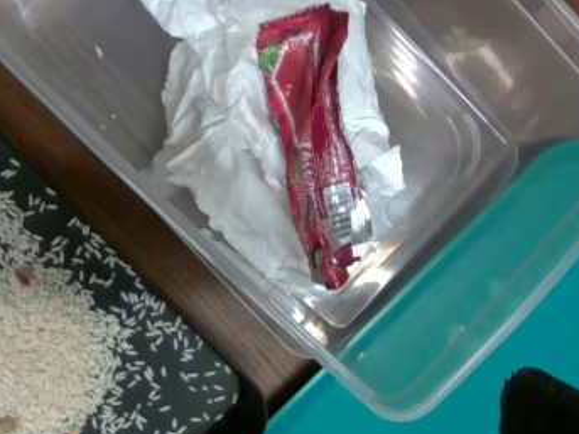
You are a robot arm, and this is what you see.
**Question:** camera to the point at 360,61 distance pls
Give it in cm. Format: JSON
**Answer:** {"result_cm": 29.1}

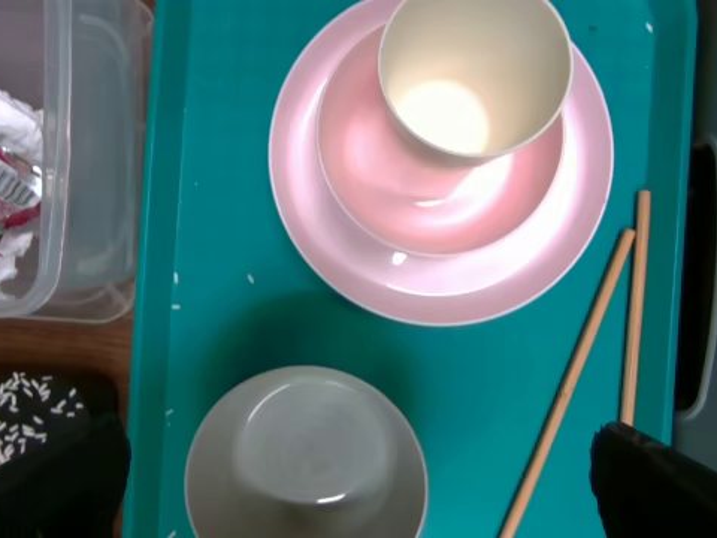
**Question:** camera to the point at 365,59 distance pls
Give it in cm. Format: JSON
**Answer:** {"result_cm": 25.8}

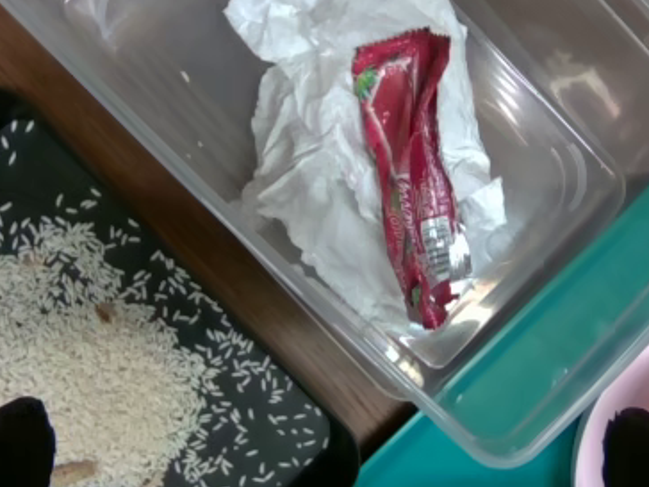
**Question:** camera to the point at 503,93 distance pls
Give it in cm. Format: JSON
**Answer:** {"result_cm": 33.0}

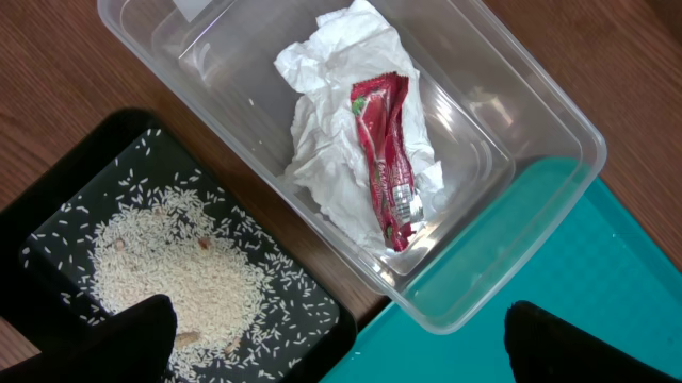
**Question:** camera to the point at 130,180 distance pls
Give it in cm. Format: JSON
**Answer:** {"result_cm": 30.2}

